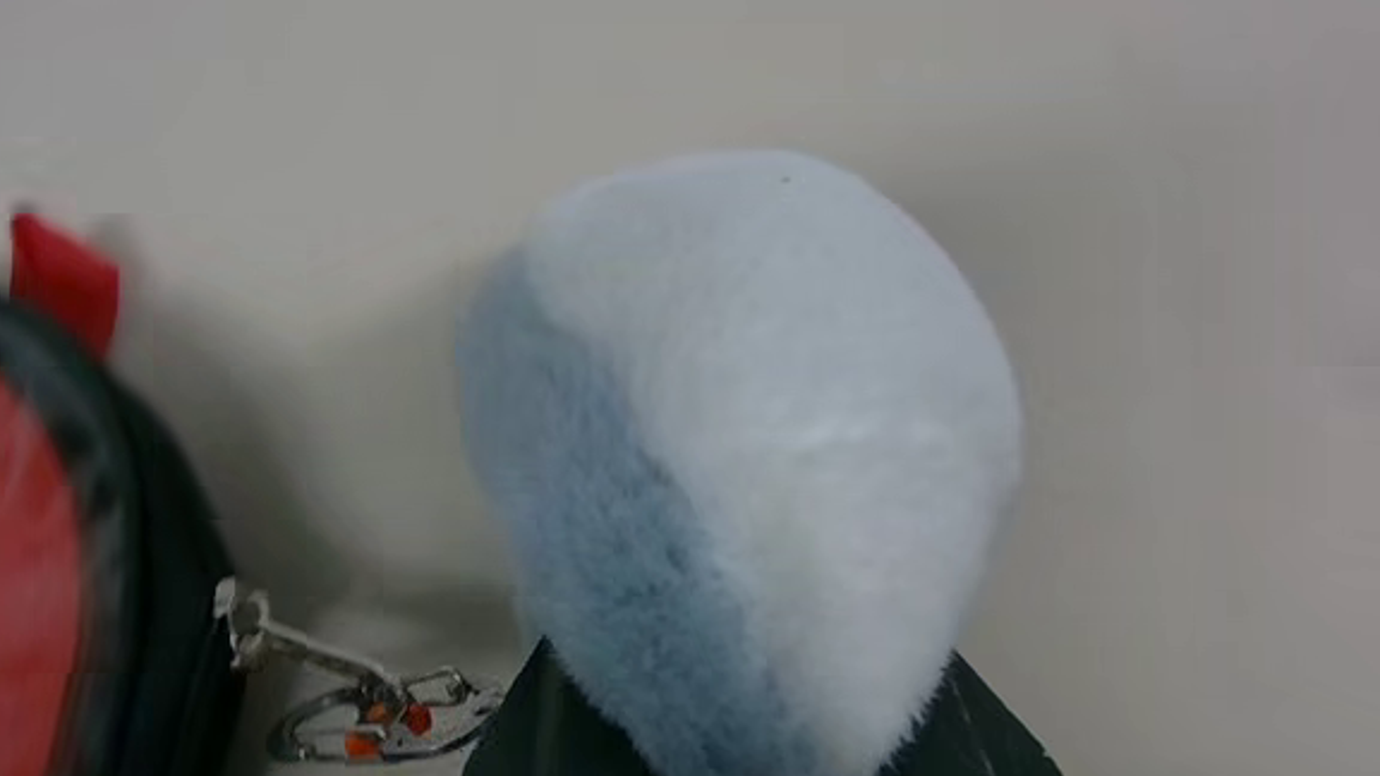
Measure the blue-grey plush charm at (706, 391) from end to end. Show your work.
Actual size ≈ 5.1 cm
Edge pixels: (574, 192), (919, 711)
Size in pixels = √((919 - 574)² + (711 - 192)²) = 623 px
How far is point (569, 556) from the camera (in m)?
0.068
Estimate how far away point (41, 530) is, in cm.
12.6
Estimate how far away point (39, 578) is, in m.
0.124
